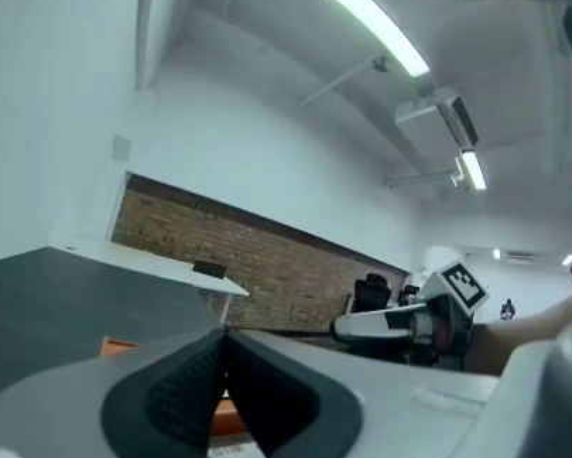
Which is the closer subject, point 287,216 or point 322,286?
point 287,216

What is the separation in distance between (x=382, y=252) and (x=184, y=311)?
3.43 meters

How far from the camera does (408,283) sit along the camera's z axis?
4.33 metres

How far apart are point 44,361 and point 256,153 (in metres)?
2.18

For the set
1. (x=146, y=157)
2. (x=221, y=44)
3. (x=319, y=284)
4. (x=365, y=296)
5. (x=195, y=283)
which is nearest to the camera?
(x=195, y=283)

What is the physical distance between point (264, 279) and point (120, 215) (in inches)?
63.46

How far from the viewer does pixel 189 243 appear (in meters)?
1.85

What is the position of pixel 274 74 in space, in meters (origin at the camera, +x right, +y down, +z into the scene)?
(-0.036, -1.714, 2.111)

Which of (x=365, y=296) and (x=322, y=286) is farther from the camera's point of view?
(x=322, y=286)

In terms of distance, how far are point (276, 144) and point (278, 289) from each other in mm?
1612

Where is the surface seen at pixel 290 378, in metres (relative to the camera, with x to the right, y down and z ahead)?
(0.004, 0.050, 0.066)

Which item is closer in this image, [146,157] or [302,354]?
[302,354]

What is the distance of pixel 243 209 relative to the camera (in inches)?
81.11

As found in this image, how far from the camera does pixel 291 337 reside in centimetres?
261.4

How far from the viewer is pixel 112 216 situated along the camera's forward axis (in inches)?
52.36

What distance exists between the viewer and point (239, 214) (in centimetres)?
214.3

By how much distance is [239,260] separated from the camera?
2.16 meters

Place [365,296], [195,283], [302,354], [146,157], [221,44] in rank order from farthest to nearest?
[365,296] > [221,44] > [146,157] > [195,283] > [302,354]

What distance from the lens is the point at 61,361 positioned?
0.612 ft

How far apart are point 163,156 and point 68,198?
3.189 ft

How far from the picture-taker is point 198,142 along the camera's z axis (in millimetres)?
1750

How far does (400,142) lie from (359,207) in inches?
45.36

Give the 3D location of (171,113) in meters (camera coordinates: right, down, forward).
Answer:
(-0.968, -1.055, 1.584)
